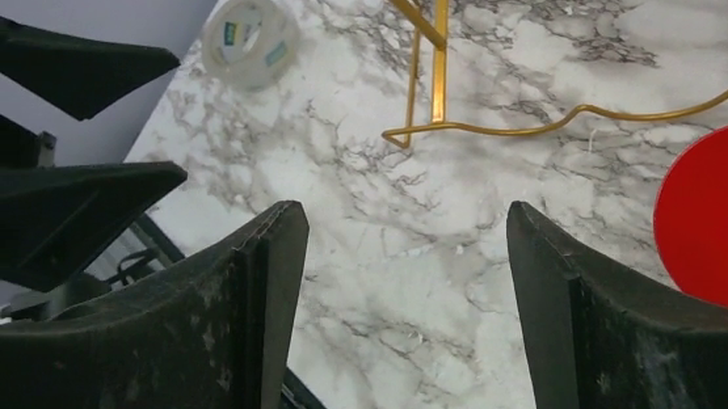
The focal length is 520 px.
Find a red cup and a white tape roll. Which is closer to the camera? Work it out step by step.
Red cup: at (718, 190), depth ≈ 23.5 cm
White tape roll: at (255, 64), depth ≈ 56.5 cm
Depths: 23.5 < 56.5
Answer: red cup
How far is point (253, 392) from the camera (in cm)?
10.5
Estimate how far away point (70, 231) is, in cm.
23.9
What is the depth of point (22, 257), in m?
0.230
